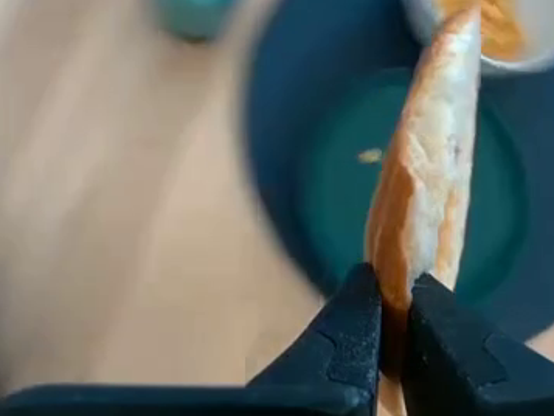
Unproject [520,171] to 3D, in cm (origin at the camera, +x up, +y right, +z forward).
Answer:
(3.2, 21.2, 41.3)

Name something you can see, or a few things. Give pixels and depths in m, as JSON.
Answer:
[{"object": "bagel", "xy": [430, 166], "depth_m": 0.097}]

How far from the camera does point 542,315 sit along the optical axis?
16.87 inches

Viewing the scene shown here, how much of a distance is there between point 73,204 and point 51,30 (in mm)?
126

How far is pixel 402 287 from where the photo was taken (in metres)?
0.090

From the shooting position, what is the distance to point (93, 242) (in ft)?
1.195

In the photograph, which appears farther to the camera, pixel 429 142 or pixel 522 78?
pixel 522 78

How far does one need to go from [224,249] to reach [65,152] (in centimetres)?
12.9

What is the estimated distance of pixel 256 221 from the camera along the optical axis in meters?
0.390

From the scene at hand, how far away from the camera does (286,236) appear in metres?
0.389

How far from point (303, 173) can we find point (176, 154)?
96mm

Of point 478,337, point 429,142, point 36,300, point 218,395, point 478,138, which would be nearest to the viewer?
point 218,395

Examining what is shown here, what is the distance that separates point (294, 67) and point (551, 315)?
1.042 ft

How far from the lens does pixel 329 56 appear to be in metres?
0.416

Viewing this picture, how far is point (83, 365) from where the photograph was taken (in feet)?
1.162

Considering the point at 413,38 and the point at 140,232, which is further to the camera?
the point at 413,38

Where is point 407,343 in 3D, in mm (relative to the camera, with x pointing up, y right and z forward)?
(-24, 23, 86)

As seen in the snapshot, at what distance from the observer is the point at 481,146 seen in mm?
413
